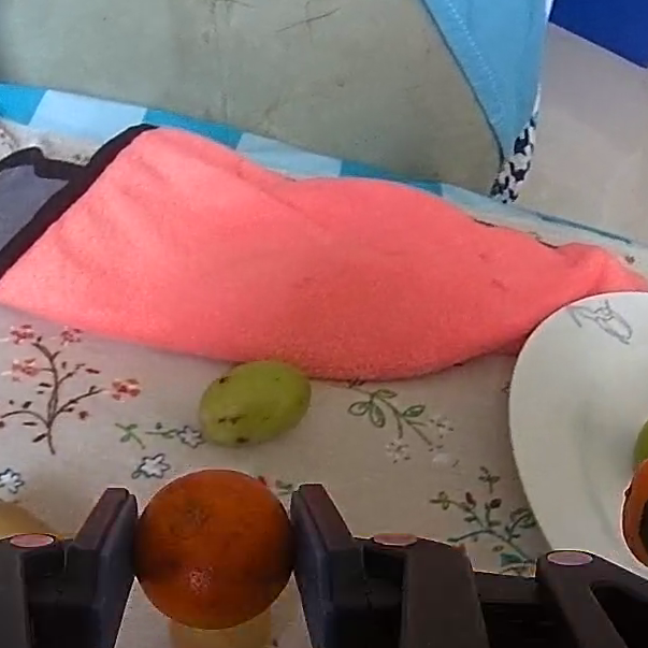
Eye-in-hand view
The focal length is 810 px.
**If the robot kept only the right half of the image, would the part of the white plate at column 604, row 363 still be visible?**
yes

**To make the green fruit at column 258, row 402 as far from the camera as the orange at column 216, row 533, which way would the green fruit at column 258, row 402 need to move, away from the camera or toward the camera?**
toward the camera

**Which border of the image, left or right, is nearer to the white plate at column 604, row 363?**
right

